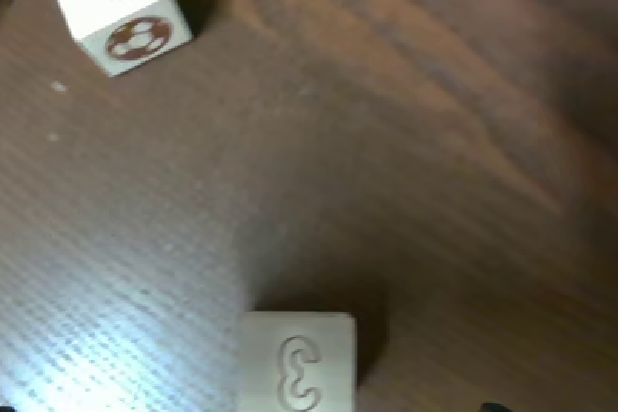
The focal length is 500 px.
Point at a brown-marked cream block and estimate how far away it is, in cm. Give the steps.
Position in the image: (295, 348)
Opposite edges: (239, 372), (354, 372)
Span in pixels = 354 - 239 = 115 px
Real span ≈ 3.0 cm
Distance = focal length × real span / span in pixels = 500 × 3.0 / 115 = 13.0 cm
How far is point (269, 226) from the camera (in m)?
0.163
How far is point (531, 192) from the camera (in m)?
0.152
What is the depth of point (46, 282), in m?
0.174
